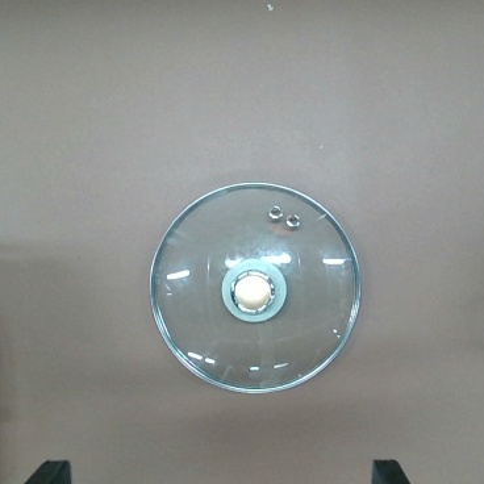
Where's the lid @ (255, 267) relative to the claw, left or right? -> right
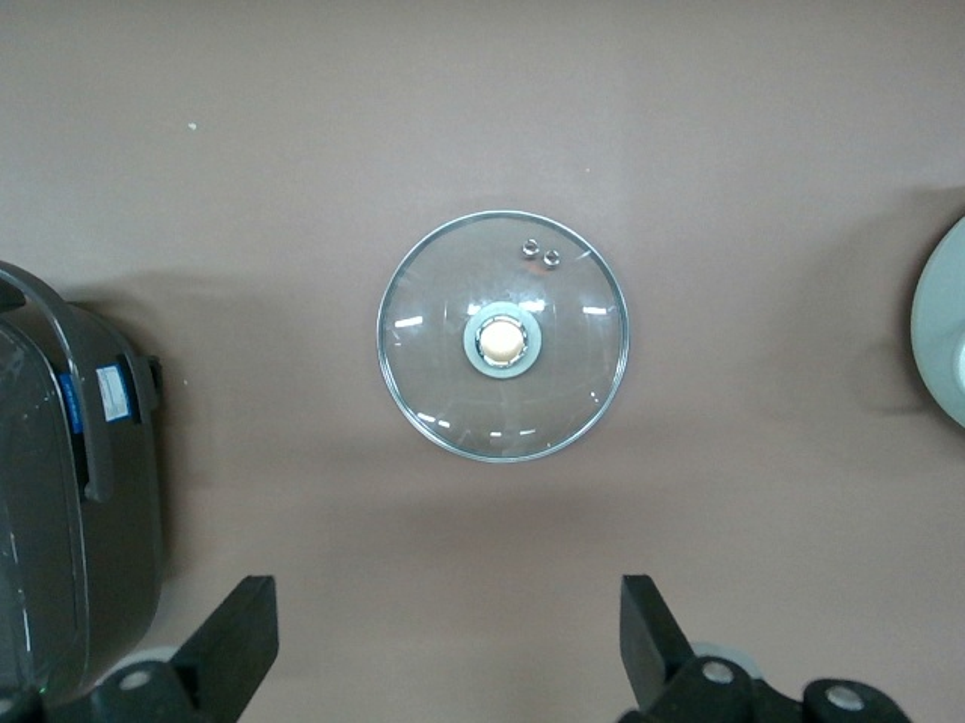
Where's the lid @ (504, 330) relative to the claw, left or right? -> right
